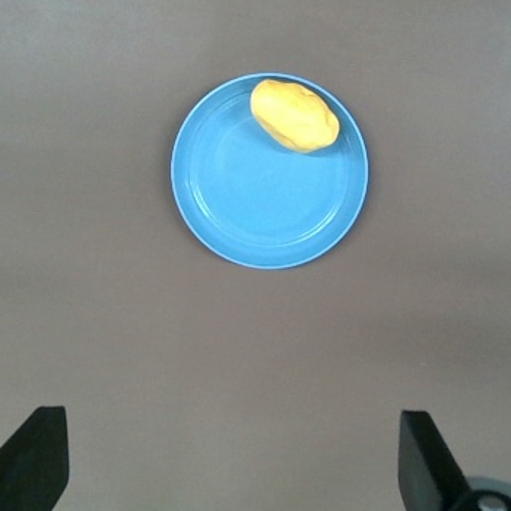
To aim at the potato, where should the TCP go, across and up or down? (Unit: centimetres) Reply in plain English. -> Slide 3.2 cm right and 11.4 cm up.
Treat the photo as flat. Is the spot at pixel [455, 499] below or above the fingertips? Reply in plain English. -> The spot at pixel [455, 499] appears below the fingertips in the photo.
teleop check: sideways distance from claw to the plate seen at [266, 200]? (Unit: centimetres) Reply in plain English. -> It comes to 0.4 cm right.
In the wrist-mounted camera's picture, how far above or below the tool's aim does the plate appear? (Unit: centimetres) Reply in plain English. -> You need 2.6 cm up.
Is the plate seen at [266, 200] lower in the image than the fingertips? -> No.
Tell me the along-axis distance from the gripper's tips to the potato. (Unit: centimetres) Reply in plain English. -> Something like 38.6 cm.
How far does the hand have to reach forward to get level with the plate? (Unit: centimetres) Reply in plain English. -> The plate is 43.9 cm ahead.
